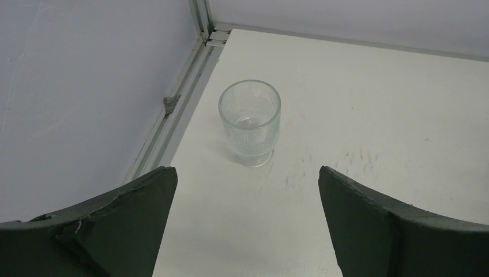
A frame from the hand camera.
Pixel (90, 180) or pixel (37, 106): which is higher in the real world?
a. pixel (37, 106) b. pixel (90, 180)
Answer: a
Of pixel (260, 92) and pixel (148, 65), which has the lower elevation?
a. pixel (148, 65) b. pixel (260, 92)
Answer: a
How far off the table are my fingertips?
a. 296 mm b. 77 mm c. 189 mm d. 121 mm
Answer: c
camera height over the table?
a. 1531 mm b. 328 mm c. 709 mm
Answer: b
